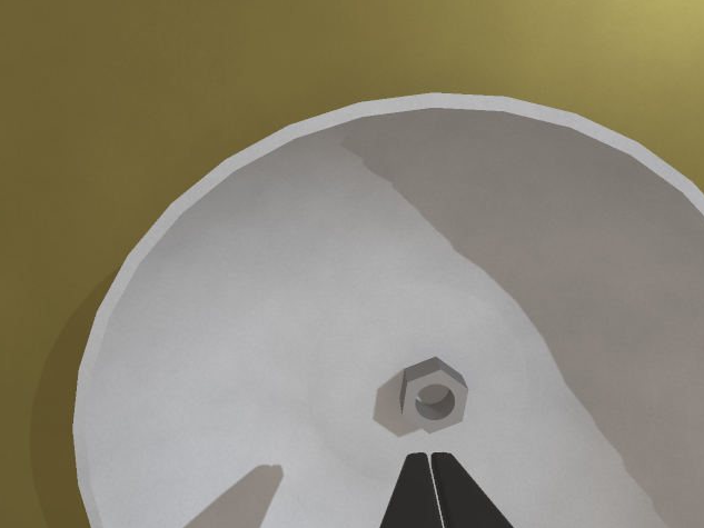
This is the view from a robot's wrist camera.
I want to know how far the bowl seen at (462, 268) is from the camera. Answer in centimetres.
15.1 centimetres
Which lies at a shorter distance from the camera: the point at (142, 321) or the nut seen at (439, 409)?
the point at (142, 321)
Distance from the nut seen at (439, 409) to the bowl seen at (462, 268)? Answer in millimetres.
47 millimetres
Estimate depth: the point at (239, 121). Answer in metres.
0.147 metres
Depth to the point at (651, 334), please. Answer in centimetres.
13.9 centimetres
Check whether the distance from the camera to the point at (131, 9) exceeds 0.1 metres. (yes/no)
yes
